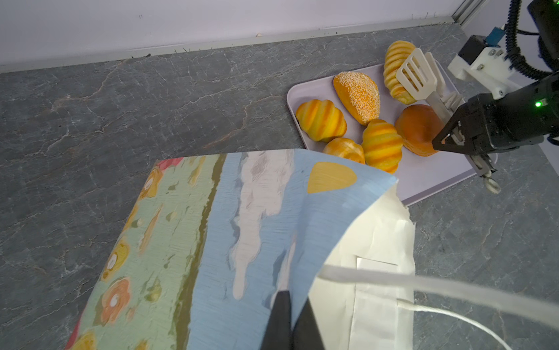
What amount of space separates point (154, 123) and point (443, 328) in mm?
550

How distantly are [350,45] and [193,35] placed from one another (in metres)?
0.333

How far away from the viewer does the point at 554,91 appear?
22.0 cm

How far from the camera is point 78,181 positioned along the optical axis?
1.114ft

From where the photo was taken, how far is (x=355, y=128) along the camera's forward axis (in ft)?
1.390

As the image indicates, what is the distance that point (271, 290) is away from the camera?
0.365ft

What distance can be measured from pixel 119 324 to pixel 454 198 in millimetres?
509

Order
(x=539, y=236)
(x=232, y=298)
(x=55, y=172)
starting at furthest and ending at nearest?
1. (x=539, y=236)
2. (x=55, y=172)
3. (x=232, y=298)

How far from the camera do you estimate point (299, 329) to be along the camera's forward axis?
70 millimetres

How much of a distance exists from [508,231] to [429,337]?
253 mm

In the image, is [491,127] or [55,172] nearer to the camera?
[491,127]

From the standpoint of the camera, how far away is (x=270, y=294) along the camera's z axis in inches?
4.35

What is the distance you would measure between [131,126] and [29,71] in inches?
7.42

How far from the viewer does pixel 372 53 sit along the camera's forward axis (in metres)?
0.506

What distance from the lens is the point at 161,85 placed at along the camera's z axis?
1.338 ft

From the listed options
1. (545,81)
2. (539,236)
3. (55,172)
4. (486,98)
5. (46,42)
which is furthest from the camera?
(539,236)

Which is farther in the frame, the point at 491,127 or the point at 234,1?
the point at 234,1

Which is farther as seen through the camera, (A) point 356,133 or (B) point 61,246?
(A) point 356,133

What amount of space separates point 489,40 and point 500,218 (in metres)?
0.308

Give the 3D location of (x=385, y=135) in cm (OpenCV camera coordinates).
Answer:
(17.7, -6.2, 37.2)

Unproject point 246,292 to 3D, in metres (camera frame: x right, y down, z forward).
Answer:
(-0.017, 0.058, 0.119)

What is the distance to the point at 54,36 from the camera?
1.256 ft

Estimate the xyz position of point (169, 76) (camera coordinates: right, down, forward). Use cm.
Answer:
(-19.9, -16.5, 41.6)
